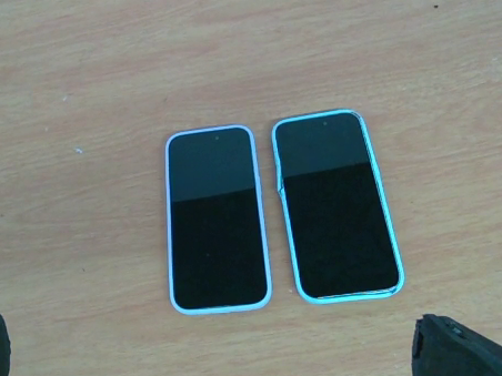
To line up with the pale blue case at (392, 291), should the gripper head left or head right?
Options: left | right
right
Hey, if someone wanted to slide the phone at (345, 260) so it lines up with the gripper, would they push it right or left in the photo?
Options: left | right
left
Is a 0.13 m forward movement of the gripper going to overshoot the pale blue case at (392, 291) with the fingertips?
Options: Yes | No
No
